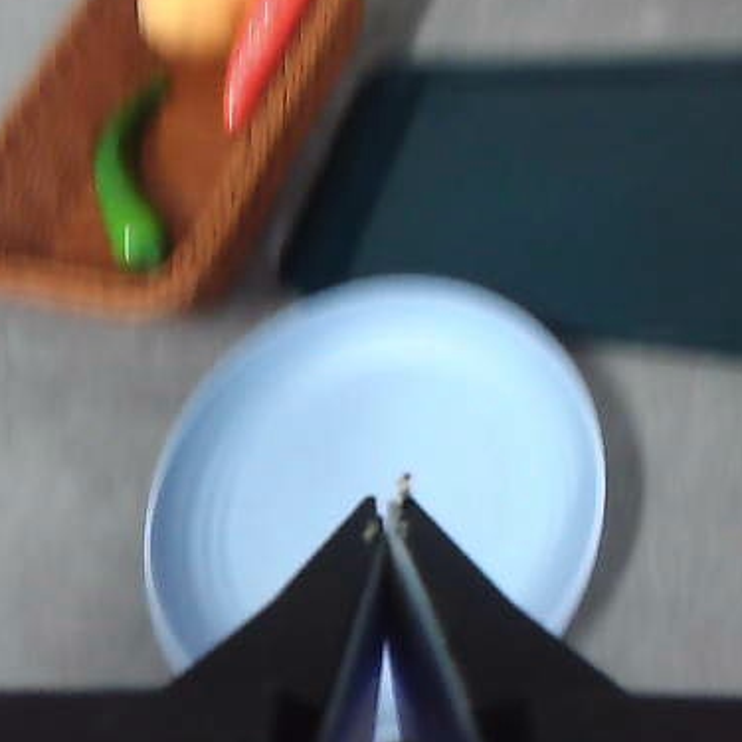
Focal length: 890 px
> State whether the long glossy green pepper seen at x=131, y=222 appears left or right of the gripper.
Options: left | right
left
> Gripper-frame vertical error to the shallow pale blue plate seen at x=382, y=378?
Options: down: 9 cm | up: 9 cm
down: 9 cm
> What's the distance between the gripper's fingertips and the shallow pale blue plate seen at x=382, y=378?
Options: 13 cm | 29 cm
29 cm
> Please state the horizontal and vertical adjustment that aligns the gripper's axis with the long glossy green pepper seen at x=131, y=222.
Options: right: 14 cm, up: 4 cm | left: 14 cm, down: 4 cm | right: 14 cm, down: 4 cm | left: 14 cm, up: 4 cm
left: 14 cm, down: 4 cm
